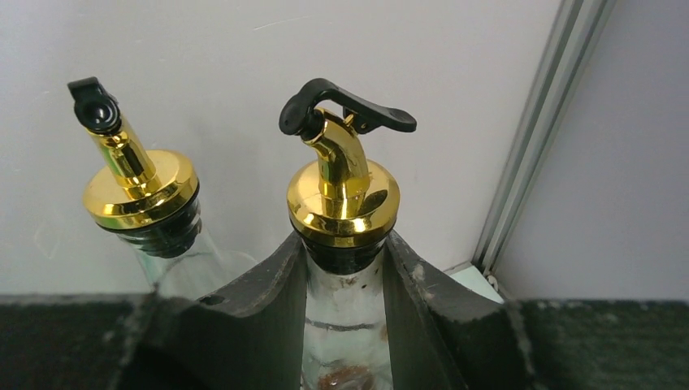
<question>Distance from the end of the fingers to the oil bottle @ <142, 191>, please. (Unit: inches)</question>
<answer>about 3.1 inches</answer>
